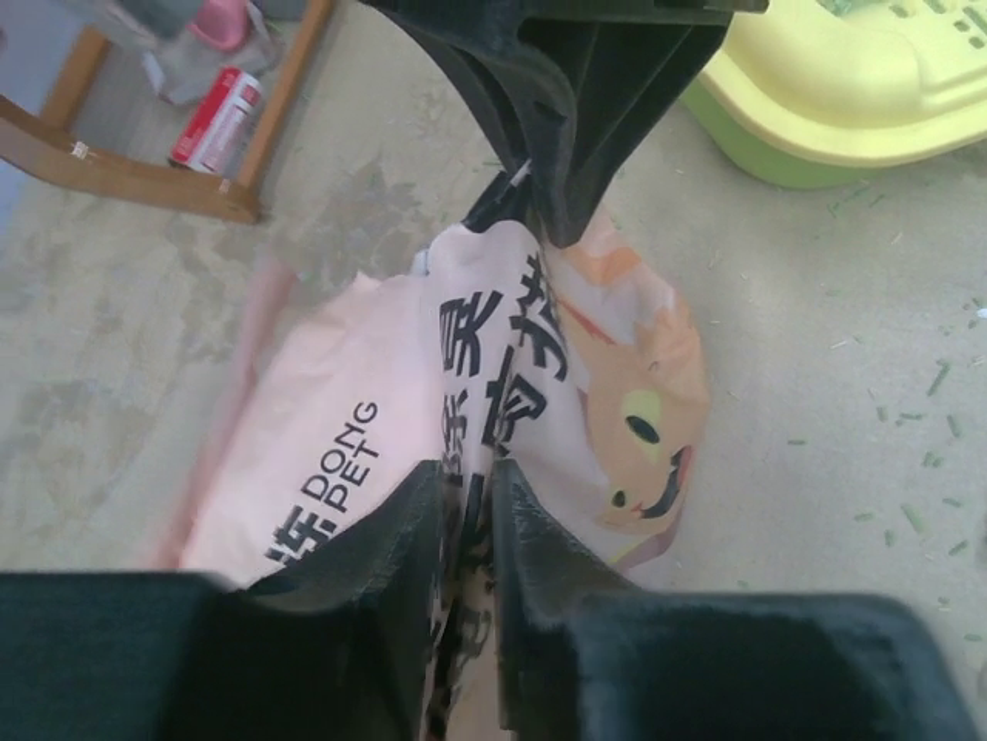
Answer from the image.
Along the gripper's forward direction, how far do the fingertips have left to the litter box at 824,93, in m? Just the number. 0.152
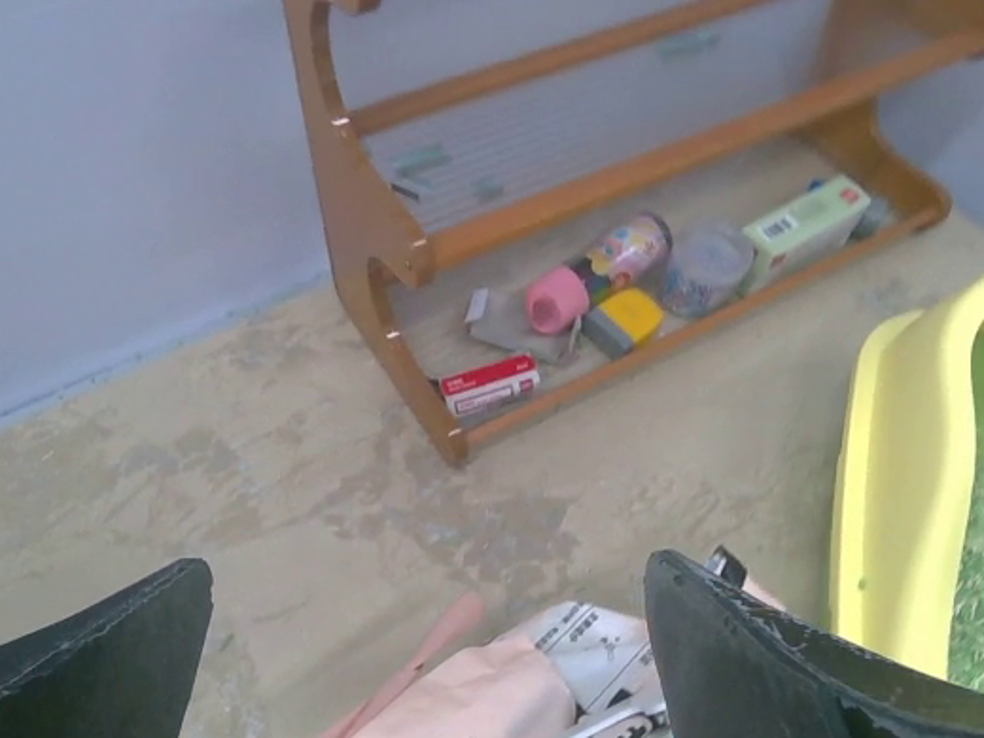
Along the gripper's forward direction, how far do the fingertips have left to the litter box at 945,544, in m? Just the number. 0.115
